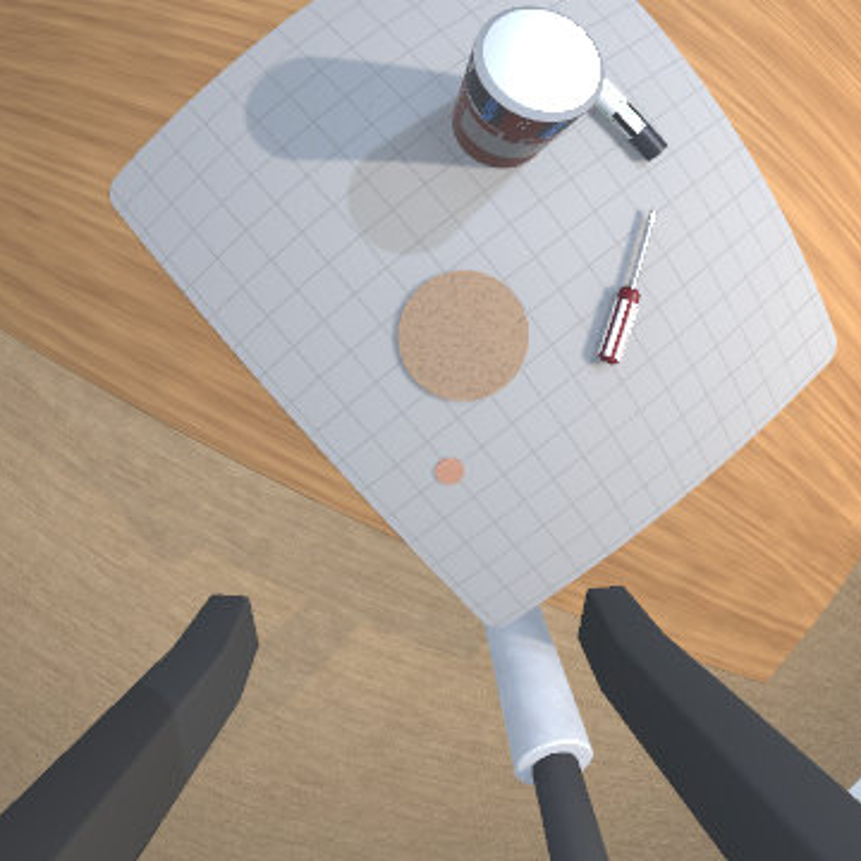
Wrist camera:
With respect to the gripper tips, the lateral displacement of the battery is 157 millimeters right.
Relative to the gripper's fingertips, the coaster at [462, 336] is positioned 40 millimeters right, 20 millimeters up and 275 millimeters forward.
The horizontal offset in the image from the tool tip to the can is 55 millimeters right.
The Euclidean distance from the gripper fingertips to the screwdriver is 307 millimeters.
